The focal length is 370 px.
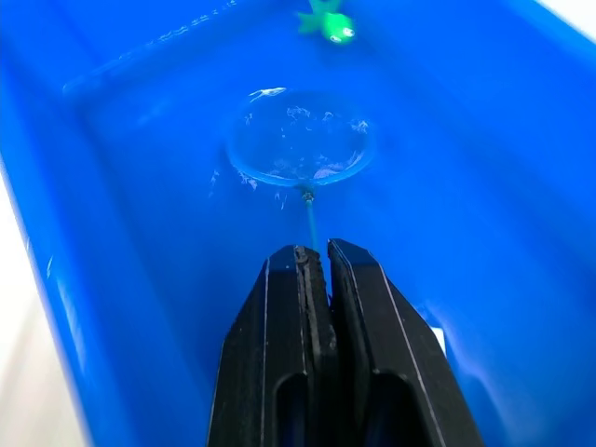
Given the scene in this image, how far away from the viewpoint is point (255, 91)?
18.9 centimetres

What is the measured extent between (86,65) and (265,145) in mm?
108

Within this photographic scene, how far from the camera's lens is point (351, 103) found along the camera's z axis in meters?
0.17

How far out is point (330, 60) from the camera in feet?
0.63

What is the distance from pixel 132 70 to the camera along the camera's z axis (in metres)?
0.20

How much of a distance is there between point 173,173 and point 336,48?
0.354 feet

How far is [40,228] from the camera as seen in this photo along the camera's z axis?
3.82 inches

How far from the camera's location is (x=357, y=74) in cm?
18.7

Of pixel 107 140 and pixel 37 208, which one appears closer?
pixel 37 208

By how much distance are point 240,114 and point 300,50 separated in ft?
0.19

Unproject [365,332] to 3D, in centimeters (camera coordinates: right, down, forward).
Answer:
(1.1, 1.9, 6.1)

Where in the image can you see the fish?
(328,22)

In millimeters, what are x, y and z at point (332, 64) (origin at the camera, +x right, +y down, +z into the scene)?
(18, -82, 191)

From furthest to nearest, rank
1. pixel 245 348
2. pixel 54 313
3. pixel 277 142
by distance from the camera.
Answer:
pixel 277 142, pixel 54 313, pixel 245 348

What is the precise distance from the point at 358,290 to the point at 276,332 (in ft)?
0.06

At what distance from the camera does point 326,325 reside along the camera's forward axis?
0.214 ft

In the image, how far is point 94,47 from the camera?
0.18 meters
